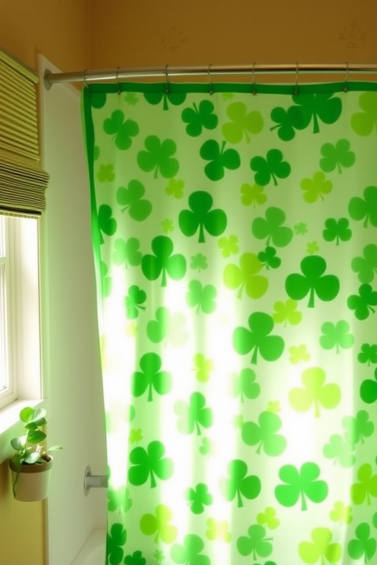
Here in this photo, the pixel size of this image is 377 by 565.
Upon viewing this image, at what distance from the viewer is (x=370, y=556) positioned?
2.11m

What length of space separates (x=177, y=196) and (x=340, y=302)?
1.85 feet

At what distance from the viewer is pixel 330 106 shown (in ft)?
6.75

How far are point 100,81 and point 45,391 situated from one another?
102cm

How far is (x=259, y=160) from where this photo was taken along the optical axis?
6.82 ft

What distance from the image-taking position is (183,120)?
2.10 metres

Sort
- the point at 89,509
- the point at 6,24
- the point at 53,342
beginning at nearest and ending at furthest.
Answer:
the point at 6,24
the point at 53,342
the point at 89,509

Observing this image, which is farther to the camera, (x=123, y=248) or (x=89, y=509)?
(x=89, y=509)

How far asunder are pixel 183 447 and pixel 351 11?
5.40ft

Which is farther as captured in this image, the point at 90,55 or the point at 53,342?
the point at 90,55

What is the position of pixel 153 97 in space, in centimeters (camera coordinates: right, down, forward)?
(-10, -53, 211)

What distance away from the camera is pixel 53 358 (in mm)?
2298

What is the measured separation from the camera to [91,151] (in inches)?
84.3

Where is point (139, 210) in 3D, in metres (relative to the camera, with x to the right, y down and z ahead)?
(-0.14, -0.21, 2.12)

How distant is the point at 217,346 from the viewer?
6.93ft

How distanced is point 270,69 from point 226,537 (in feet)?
4.53

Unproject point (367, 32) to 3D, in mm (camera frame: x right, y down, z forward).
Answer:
(642, -895, 2604)

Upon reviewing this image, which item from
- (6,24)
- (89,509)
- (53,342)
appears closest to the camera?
(6,24)

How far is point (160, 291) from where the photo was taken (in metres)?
2.12

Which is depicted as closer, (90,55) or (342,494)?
(342,494)

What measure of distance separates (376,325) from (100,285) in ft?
2.68

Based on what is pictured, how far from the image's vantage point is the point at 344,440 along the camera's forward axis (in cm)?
209

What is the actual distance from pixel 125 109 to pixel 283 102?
0.45 m
